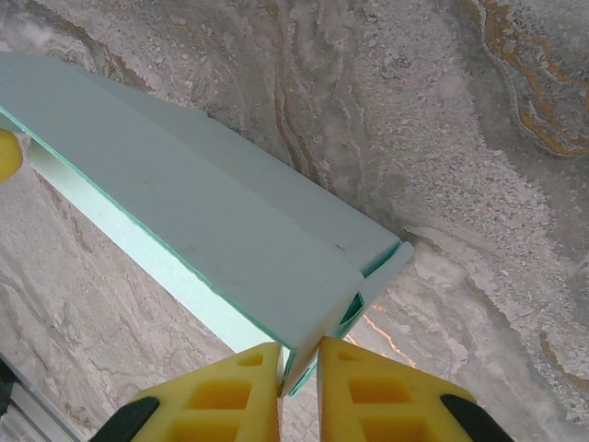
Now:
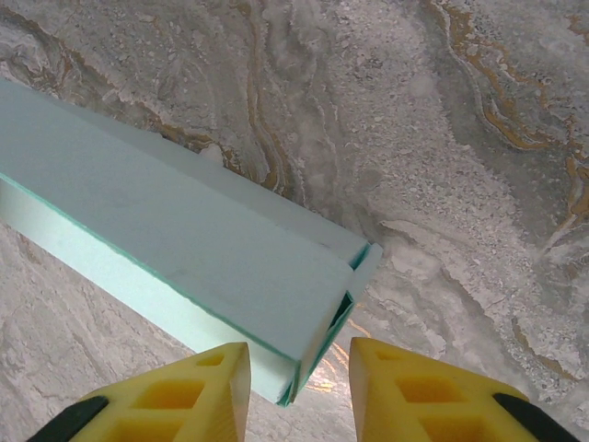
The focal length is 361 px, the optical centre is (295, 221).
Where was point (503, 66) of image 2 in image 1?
[544, 64]
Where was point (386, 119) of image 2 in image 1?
[414, 121]
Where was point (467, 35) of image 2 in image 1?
[504, 30]
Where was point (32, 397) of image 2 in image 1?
[89, 368]
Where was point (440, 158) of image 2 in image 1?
[469, 164]
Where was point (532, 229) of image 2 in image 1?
[568, 242]
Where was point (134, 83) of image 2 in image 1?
[170, 85]
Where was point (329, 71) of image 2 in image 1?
[356, 72]
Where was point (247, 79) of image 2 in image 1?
[274, 81]
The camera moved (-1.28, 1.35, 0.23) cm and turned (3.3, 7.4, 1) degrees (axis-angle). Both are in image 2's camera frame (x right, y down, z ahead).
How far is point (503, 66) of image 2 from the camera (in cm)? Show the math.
Same point in image 1: (544, 64)
Lens distortion: small
Without the rotation = (544, 64) rotated by (-3.3, -7.4, -1) degrees = (474, 95)
Parallax in x = 474 - 503 = -29 px
Pixels from centre = 474 - 295 = 179 px
Depth = (focal length * move right - pixels from centre * move ahead) / parallax = (361 * (-1.28) - 179 * 0.23) / (-29) = (-462.08 - 41.17) / (-29) = -503.25 / (-29) = 17.4 cm
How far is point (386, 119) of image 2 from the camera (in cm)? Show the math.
Same point in image 1: (414, 121)
Lens distortion: small
Without the rotation = (414, 121) rotated by (-3.3, -7.4, -1) degrees = (361, 144)
Parallax in x = 361 - 386 = -25 px
Pixels from centre = 361 - 295 = 66 px
Depth = (focal length * move right - pixels from centre * move ahead) / parallax = (361 * (-1.28) - 66 * 0.23) / (-25) = (-462.08 - 15.18) / (-25) = -477.26 / (-25) = 19.1 cm
